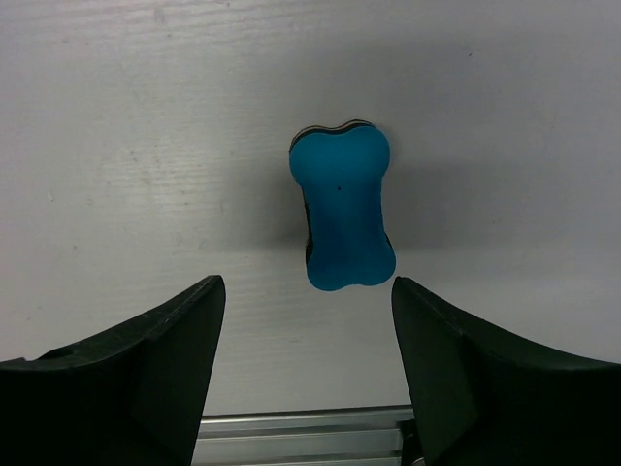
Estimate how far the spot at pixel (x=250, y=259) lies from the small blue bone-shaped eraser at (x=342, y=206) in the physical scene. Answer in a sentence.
The straight-line distance between the small blue bone-shaped eraser at (x=342, y=206) and the spot at pixel (x=250, y=259) is 59 mm.
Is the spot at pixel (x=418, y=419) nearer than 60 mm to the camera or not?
No.
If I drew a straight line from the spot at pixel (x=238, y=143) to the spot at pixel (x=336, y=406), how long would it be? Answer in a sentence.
In the real scene, the spot at pixel (x=238, y=143) and the spot at pixel (x=336, y=406) are separated by 165 mm, point to point.
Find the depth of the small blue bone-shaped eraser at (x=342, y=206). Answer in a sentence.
The depth of the small blue bone-shaped eraser at (x=342, y=206) is 148 mm.
